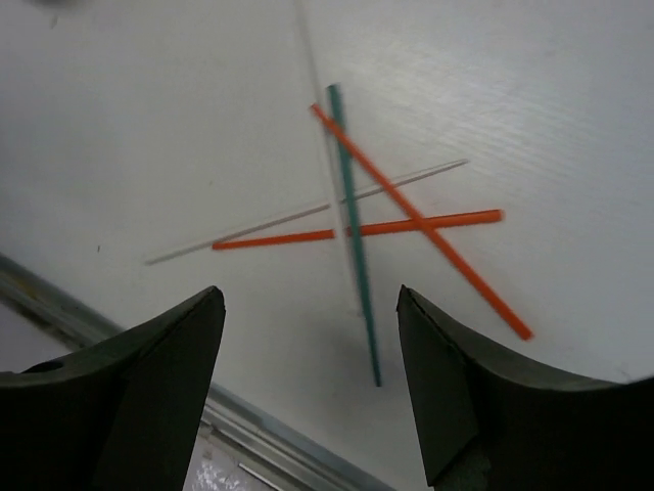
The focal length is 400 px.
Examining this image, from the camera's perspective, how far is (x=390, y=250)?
25.0 centimetres

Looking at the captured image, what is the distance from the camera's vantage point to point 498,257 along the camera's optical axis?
0.23 metres

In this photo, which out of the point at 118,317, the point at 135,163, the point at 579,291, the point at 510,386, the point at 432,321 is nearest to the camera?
the point at 510,386

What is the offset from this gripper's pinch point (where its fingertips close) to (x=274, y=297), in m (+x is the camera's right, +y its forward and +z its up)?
(-0.030, 0.125, -0.015)

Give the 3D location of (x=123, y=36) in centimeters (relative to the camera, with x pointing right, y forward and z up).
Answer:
(-14.2, 27.5, 15.0)

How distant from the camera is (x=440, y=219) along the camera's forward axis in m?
0.24

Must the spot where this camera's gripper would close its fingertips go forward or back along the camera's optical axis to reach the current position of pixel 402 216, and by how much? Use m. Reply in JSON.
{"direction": "forward", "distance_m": 0.096}

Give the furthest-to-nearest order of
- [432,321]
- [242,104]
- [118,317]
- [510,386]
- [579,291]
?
[118,317], [242,104], [579,291], [432,321], [510,386]

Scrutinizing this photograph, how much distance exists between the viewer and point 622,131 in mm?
211

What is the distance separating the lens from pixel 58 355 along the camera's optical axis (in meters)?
0.33

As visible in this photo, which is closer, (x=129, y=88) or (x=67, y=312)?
(x=129, y=88)

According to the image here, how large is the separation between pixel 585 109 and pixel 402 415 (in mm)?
211

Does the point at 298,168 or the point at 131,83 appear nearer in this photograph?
the point at 298,168

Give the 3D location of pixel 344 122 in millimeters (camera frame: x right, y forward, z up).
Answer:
(11, 247, 80)

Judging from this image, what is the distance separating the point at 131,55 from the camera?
0.904 ft

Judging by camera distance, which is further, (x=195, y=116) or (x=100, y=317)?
(x=100, y=317)

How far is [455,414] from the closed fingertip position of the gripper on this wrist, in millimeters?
77

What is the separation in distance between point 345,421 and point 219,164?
0.20m

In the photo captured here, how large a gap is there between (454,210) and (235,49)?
6.79 inches

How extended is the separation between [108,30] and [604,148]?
32.5 centimetres

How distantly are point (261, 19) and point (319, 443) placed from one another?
0.28m

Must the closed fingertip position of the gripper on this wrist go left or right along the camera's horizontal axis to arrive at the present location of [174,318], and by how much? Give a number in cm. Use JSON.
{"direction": "left", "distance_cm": 3.5}

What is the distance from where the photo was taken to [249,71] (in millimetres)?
256

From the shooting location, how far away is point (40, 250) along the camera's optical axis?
1.050 feet

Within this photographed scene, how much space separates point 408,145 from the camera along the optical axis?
9.41 inches

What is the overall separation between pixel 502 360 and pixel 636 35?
21.9 centimetres

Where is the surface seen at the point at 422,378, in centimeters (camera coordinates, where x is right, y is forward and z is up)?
(2.6, 10.9, -3.5)
